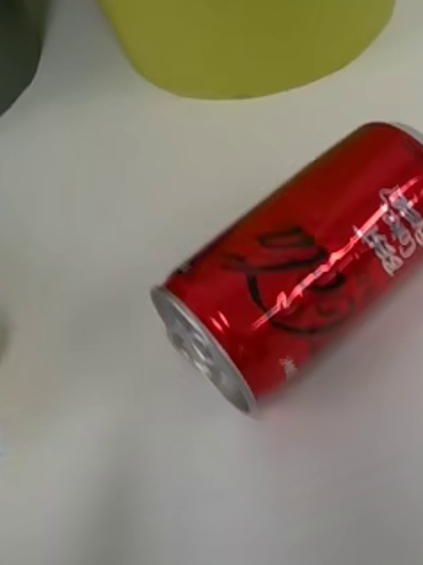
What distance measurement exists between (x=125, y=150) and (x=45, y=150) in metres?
0.044

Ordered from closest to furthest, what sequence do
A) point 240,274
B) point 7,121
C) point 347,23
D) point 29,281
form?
point 240,274 < point 29,281 < point 347,23 < point 7,121

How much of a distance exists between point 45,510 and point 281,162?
172mm

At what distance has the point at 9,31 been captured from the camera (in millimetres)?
372

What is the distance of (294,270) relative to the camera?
21.6cm

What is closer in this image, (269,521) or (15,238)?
(269,521)

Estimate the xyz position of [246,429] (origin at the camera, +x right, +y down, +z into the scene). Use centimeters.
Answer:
(1.2, 4.9, 24.2)

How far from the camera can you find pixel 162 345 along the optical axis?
27.0 cm

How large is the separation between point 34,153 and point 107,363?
138 mm

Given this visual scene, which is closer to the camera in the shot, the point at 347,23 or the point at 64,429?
the point at 64,429

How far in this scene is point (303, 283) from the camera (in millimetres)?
216

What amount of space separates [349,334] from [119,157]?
5.92 inches

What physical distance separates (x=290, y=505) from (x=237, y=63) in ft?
0.667

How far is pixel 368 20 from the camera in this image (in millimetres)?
337

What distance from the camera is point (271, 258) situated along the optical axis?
0.710 ft

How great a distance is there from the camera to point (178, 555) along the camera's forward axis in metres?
0.223

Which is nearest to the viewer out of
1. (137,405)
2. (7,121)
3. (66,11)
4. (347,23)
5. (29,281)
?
(137,405)

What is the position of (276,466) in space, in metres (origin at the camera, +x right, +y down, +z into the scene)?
(0.021, 0.059, 0.232)

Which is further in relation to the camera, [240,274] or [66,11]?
[66,11]

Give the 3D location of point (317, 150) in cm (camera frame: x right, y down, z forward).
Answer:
(4.8, -6.1, 31.3)

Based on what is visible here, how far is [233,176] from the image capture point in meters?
0.315

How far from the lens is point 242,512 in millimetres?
226

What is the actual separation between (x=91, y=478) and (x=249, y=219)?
10.3 centimetres
